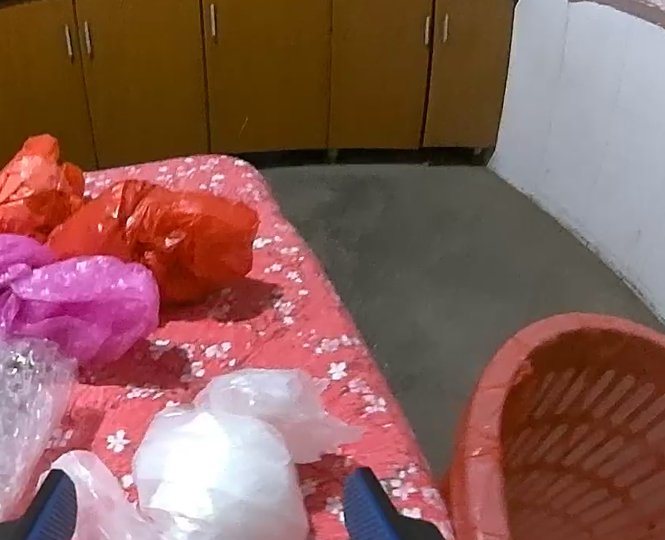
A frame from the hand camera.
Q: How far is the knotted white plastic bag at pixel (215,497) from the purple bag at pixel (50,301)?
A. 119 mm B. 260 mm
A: A
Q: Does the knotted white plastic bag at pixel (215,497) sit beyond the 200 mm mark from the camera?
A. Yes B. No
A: B
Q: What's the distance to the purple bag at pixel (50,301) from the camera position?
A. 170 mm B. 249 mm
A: A
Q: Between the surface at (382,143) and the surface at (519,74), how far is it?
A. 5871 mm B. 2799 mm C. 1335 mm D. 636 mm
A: D
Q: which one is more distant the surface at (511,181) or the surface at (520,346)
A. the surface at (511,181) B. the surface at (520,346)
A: A
